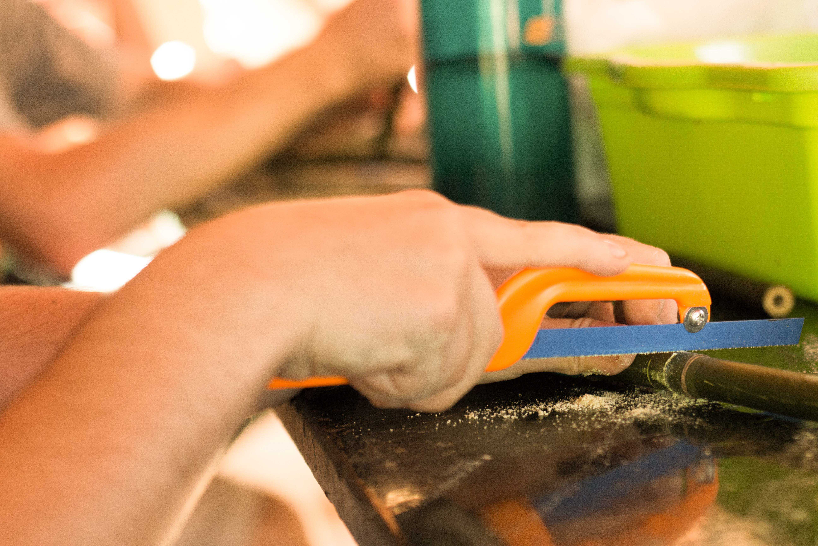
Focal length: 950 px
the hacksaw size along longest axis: 20.1 centimeters.
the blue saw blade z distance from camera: 37.3 centimeters.
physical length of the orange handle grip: 16.0 centimeters.
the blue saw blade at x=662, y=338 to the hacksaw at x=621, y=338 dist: 2.0 centimeters.
